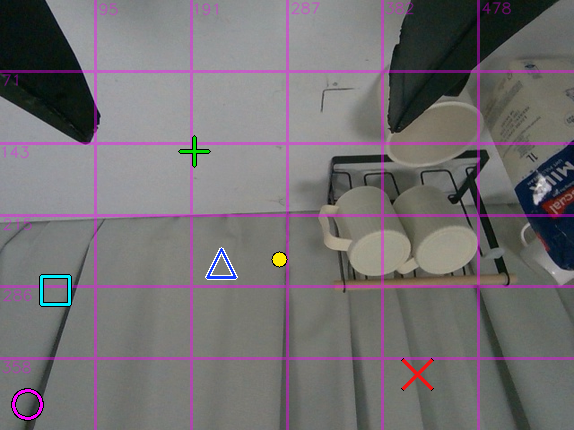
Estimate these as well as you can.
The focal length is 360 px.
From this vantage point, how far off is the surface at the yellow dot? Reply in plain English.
Along the camera's viewing axis, the surface at the yellow dot is 567mm out.
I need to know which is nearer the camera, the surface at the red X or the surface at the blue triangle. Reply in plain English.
For the surface at the red X versus the surface at the blue triangle, closer to the camera is the surface at the red X.
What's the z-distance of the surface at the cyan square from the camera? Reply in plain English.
The surface at the cyan square sits 549mm from the camera.
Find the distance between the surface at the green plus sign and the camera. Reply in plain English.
The surface at the green plus sign sits 499mm from the camera.
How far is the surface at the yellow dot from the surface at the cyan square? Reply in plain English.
distance from the surface at the yellow dot to the surface at the cyan square is roughly 351mm
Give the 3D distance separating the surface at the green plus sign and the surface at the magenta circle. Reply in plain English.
Straight-line distance, the surface at the green plus sign to the surface at the magenta circle: 395mm.
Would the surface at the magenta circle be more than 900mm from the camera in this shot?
No.
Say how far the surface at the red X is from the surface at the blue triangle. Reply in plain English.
Taking depth into account, the surface at the red X and the surface at the blue triangle are 321mm apart.
